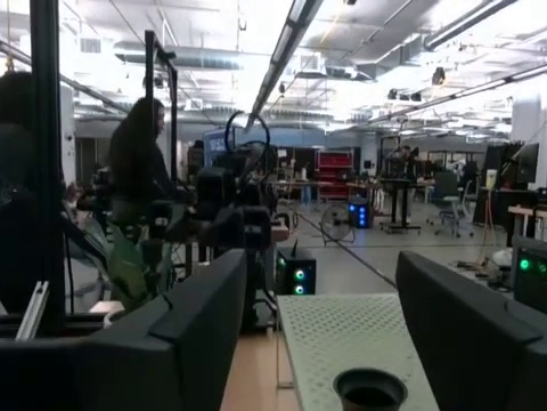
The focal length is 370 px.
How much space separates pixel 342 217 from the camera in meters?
5.86

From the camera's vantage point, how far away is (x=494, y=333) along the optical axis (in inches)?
2.44

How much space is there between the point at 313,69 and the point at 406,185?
219.6 centimetres

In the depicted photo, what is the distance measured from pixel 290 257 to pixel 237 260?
2792mm

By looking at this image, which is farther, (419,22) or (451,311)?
(419,22)

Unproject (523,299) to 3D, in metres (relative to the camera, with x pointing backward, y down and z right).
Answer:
(-3.174, 0.838, 2.231)

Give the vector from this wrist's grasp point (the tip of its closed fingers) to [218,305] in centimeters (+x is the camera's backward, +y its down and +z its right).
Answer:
(3.0, 0.3, -2.7)

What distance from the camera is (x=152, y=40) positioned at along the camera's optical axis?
5.265 ft

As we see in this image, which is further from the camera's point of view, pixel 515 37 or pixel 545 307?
pixel 515 37

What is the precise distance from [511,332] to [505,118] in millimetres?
6144

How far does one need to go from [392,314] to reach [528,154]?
4.00m

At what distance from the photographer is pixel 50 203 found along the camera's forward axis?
2.280 ft

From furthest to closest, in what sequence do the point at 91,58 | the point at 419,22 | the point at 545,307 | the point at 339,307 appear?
the point at 91,58
the point at 419,22
the point at 545,307
the point at 339,307

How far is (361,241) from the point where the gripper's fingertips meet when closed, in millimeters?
5465

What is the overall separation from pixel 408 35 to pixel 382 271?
9.828 feet

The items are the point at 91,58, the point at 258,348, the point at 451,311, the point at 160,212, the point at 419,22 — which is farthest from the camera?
the point at 91,58

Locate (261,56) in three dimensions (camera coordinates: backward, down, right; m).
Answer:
(-5.200, -2.097, -0.164)

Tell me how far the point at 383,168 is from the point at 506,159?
2.04 metres

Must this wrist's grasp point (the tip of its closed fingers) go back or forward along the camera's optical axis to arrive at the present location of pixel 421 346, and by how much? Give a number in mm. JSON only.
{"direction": "back", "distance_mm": 19}

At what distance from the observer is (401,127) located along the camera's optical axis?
5.49 metres

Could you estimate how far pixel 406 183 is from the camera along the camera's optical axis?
17.779 feet

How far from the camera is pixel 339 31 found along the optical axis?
4.63 metres

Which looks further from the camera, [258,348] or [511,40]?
[511,40]

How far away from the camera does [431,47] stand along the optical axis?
4505mm

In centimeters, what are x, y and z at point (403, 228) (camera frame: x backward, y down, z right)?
(-593.4, 37.9, 213.1)

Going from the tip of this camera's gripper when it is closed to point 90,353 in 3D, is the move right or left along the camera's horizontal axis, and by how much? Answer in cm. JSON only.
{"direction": "left", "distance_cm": 3.5}

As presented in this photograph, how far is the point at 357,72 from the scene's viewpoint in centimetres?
525.1
